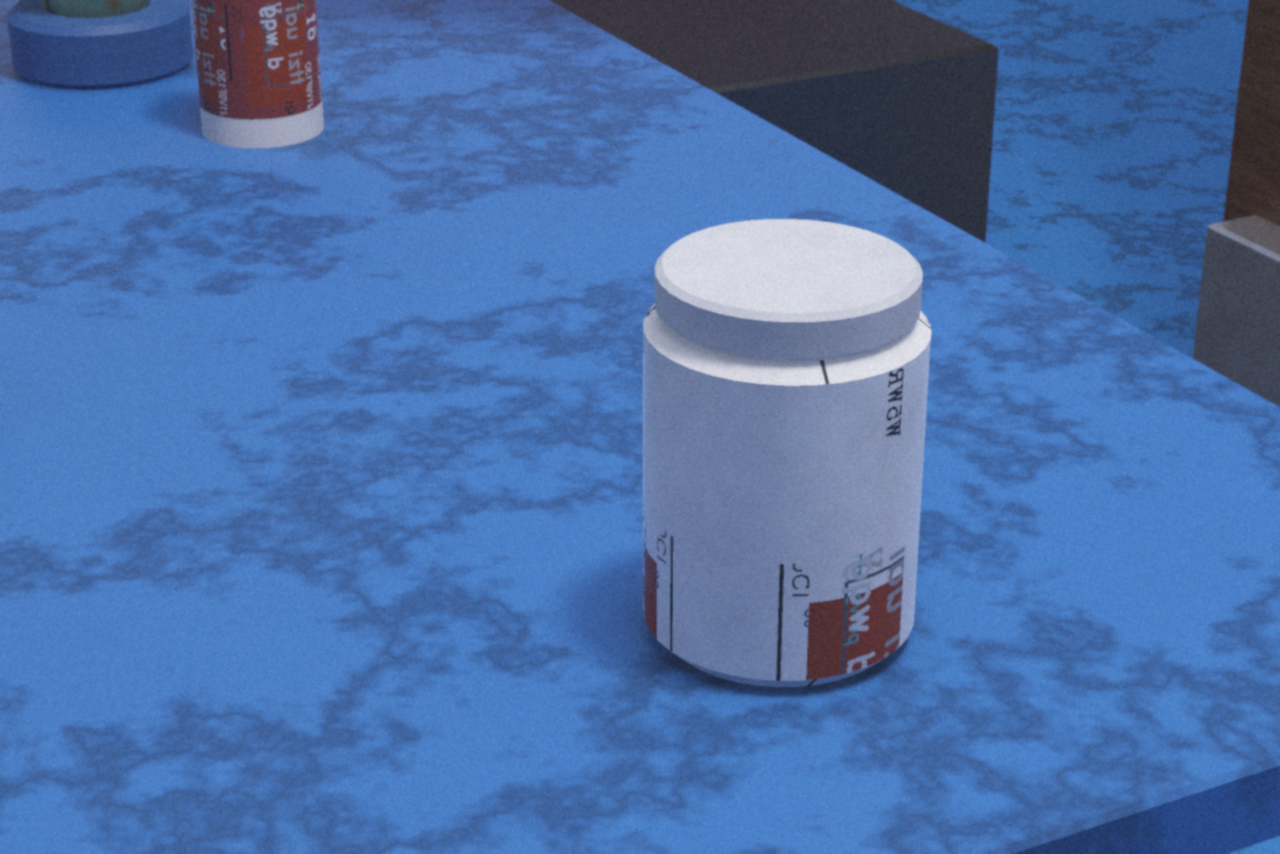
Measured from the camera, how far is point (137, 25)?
1.249 metres

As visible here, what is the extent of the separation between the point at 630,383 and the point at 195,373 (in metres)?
0.173

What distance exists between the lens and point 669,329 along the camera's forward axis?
0.681 meters

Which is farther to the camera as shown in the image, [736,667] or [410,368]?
[410,368]

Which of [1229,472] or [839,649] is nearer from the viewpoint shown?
[839,649]

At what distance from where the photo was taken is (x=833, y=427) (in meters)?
0.665

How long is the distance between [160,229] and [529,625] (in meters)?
0.402

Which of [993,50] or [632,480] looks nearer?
[632,480]

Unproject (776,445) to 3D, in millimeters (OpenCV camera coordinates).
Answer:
(39, 5, 666)

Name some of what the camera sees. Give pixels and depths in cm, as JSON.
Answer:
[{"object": "jar", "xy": [783, 450], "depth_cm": 66.6}]

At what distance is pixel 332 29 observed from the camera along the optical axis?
4.470 ft

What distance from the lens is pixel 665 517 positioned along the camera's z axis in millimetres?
699

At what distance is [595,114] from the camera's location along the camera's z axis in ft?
3.993

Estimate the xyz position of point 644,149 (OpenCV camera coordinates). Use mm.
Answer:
(2, -140, 1166)

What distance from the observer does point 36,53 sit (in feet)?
4.102

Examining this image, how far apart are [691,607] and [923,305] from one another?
0.318 metres

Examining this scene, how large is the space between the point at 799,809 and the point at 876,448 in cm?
10.7

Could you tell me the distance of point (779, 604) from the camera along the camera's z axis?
688 millimetres
